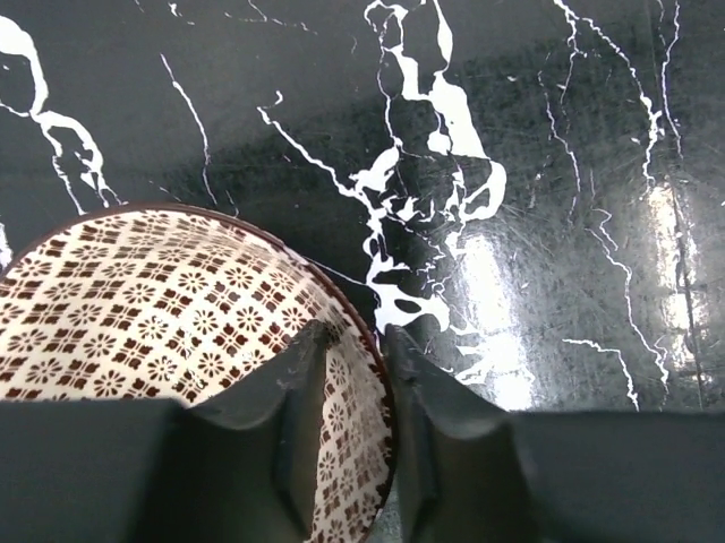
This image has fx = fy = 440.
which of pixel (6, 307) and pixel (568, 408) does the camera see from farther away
Pixel (568, 408)

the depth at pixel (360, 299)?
6.5 in

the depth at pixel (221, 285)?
6.5 in

